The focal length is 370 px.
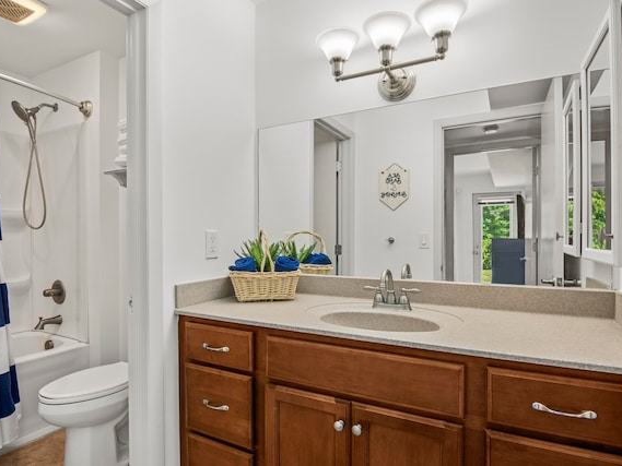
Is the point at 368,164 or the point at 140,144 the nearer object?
the point at 140,144

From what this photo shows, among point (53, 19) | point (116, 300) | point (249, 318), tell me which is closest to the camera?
point (249, 318)

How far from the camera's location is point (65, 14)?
2.04 meters

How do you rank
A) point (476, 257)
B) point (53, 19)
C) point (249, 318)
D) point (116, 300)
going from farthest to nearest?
point (116, 300) → point (53, 19) → point (476, 257) → point (249, 318)

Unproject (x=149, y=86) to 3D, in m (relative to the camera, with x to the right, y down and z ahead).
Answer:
(-0.62, -0.56, 1.38)

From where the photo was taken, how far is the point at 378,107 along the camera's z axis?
1.72 meters

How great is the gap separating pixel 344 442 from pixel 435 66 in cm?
150

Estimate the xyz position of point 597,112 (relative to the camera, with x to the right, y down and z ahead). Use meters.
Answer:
(0.83, -0.35, 1.09)

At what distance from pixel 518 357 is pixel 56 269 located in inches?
116

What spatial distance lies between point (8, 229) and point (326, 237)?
8.09 ft

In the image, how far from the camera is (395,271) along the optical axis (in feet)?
5.57

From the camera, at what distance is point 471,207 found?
1573 mm

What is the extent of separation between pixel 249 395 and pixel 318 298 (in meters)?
0.58

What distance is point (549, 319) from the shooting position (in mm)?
1291

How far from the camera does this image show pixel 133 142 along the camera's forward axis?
1394 millimetres

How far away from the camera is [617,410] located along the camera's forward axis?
0.82 m

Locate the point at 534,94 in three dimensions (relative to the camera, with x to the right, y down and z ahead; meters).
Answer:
(0.85, -0.53, 1.44)

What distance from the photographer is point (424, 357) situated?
3.34 feet

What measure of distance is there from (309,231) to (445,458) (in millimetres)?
1158

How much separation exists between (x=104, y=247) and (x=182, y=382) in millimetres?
1505

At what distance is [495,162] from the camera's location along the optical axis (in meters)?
1.52

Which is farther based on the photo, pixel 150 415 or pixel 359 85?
pixel 359 85
